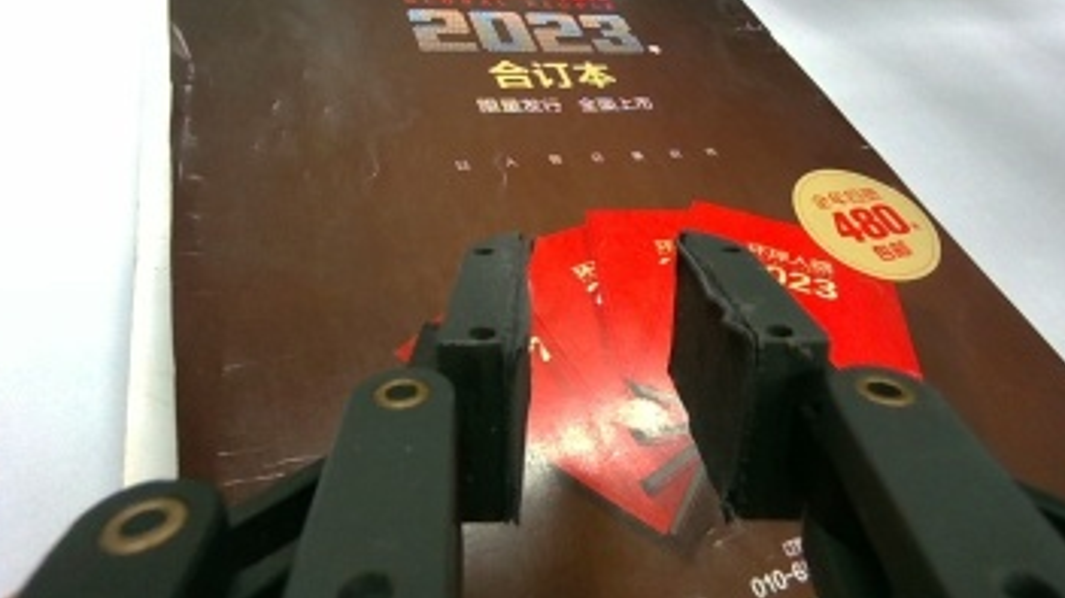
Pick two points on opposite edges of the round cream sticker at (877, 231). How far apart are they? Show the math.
Physical size ~ 4.7 cm
Opposite edges: (793, 189), (940, 262)
Apparent size = sqrt((940 - 793)**2 + (262 - 189)**2) = 164 px
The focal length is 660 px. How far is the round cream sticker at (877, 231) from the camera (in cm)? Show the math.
Depth = focal length * physical size / apparent size = 660 * 4.7 / 164 = 18.9 cm
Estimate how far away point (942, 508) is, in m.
0.05
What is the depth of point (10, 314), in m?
0.12
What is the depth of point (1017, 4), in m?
0.37
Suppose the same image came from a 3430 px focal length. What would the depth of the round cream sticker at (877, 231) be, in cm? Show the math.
Depth = focal length * physical size / apparent size = 3430 * 4.7 / 164 = 98.3 cm
